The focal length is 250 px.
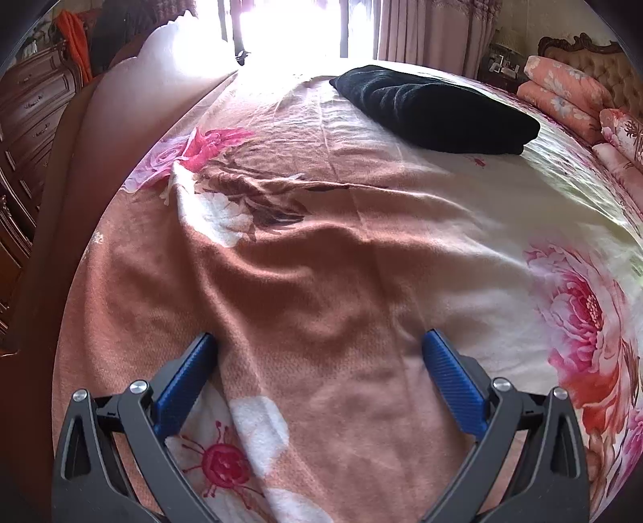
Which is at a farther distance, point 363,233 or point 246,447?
point 363,233

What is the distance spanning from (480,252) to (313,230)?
0.385 ft

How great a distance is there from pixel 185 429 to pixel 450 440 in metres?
0.128

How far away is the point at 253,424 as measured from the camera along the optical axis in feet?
0.303

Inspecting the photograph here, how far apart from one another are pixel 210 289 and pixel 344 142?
0.220 meters

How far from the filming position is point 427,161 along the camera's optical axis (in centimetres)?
22.8

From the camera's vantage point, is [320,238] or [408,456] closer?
[408,456]

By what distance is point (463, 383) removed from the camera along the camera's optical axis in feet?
0.252

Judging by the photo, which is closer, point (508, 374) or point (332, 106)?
point (508, 374)

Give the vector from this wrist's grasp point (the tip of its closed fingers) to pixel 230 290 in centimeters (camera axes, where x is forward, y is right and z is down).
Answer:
(0.4, -5.1, -2.1)

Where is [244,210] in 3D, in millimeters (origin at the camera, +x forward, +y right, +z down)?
(183, -58, -42)

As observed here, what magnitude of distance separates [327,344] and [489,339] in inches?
3.71

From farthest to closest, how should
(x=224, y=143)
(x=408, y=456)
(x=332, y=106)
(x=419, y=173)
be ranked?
(x=332, y=106) > (x=224, y=143) > (x=419, y=173) > (x=408, y=456)

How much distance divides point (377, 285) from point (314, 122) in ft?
0.863

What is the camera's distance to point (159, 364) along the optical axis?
109 millimetres

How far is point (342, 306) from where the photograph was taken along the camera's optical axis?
0.131 meters

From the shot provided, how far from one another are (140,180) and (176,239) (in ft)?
0.477

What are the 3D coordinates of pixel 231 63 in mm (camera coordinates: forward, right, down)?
(606, -306, -696)

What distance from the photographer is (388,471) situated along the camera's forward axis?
7.8 centimetres

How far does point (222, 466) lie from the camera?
0.265 feet

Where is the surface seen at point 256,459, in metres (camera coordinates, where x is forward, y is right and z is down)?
(0.082, -0.028, 0.085)

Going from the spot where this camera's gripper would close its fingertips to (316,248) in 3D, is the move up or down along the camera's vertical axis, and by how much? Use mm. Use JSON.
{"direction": "up", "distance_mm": 46}

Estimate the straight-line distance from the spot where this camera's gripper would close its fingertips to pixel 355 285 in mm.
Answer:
32

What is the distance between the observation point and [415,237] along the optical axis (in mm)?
154

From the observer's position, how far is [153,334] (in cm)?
12.0

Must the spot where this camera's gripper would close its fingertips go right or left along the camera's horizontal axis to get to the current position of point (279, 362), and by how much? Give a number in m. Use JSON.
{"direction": "left", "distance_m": 0.019}

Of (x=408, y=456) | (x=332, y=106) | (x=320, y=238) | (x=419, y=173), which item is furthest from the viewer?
(x=332, y=106)
